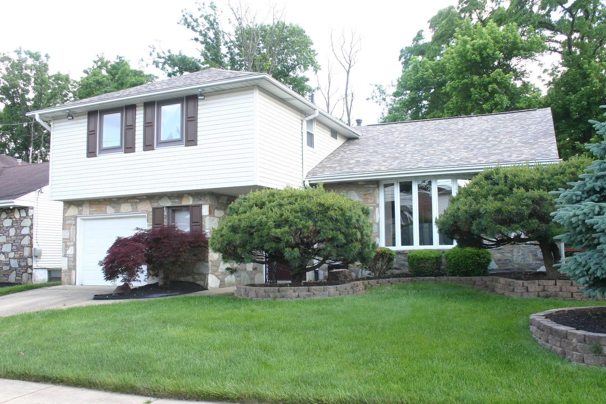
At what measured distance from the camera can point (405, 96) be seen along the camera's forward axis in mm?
27140

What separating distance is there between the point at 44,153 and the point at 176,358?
35445mm

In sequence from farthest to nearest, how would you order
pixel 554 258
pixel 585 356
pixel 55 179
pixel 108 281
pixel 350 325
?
pixel 55 179, pixel 108 281, pixel 554 258, pixel 350 325, pixel 585 356

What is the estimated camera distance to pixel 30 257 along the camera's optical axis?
52.3 feet

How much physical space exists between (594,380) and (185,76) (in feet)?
41.2

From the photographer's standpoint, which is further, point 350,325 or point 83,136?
point 83,136

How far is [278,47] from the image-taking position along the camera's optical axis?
27.5 metres

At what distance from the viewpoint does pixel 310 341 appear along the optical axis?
5.65 meters

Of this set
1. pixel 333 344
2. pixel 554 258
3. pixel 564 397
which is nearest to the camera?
pixel 564 397

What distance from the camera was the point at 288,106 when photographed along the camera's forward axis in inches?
513

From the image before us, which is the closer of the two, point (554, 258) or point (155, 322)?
point (155, 322)

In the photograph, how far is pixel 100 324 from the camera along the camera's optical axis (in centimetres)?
733

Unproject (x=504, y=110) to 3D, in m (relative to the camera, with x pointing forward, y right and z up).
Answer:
(22.05, 9.06, 4.09)

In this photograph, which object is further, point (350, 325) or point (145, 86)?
point (145, 86)

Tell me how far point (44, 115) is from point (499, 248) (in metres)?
12.6

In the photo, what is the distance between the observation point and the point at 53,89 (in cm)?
3405

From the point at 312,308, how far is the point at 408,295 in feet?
6.87

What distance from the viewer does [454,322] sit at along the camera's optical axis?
6.37m

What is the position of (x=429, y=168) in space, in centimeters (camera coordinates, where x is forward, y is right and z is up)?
(1198, 309, 81)

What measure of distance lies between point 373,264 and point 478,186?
11.1ft

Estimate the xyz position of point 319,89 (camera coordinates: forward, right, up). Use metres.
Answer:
(29.64, 0.99, 6.71)

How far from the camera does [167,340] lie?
19.8 feet

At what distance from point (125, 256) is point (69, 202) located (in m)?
4.77
